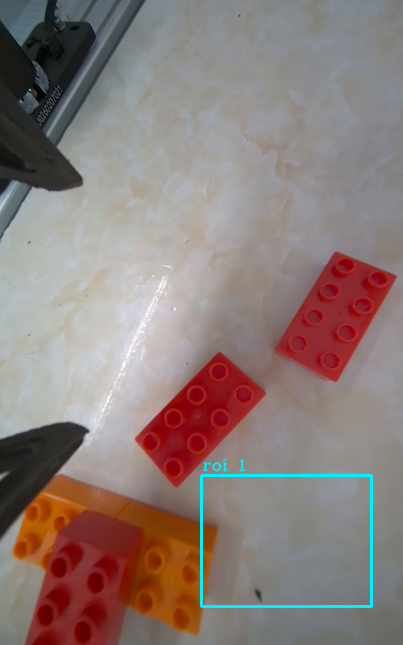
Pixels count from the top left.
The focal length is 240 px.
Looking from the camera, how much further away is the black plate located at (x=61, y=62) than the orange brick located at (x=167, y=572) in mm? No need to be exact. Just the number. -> 88
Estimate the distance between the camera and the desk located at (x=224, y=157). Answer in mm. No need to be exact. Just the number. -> 182
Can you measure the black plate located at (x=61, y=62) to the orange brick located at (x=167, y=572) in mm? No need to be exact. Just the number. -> 380
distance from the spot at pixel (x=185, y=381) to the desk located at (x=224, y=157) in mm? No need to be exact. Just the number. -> 169
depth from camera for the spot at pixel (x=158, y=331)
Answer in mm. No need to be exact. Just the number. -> 166
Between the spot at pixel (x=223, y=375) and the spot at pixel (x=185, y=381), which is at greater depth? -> spot at pixel (x=185, y=381)
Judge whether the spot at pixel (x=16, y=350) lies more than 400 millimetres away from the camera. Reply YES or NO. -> NO.
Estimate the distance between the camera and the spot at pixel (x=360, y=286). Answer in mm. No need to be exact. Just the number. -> 130
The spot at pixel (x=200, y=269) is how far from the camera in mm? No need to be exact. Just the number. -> 169
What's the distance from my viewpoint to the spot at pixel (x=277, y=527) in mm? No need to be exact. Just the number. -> 136
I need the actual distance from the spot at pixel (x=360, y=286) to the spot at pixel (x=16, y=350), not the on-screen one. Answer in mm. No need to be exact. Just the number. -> 216
